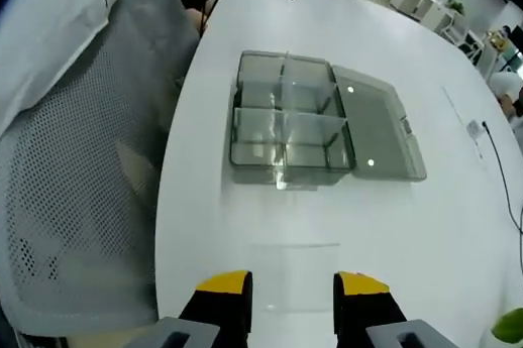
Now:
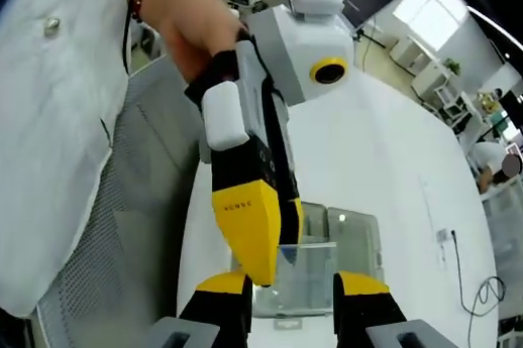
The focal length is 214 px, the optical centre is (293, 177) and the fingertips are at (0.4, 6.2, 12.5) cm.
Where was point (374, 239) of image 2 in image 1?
[395, 106]
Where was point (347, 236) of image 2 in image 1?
[362, 100]
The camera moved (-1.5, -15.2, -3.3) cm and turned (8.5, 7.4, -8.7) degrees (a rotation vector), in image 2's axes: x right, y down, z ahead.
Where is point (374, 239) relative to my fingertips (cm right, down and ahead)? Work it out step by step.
Match in image 1: (395, 106)
Lens distortion: too large to triangulate
Estimated depth ≈ 35.1 cm
Right of the camera ≈ 14.3 cm
Down from the camera ≈ 11.0 cm
From the fingertips = (right, down, depth) - fingertips = (14.3, 11.0, 35.1) - (0.4, 6.2, 12.5) = (13.9, 4.8, 22.6) cm
Between the fingers? no
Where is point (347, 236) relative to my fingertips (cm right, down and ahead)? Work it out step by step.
Match in image 1: (362, 100)
Lens distortion: too large to triangulate
Estimated depth ≈ 33.3 cm
Right of the camera ≈ 8.9 cm
Down from the camera ≈ 9.6 cm
From the fingertips = (right, down, depth) - fingertips = (8.9, 9.6, 33.3) - (0.4, 6.2, 12.5) = (8.5, 3.4, 20.8) cm
Between the fingers? no
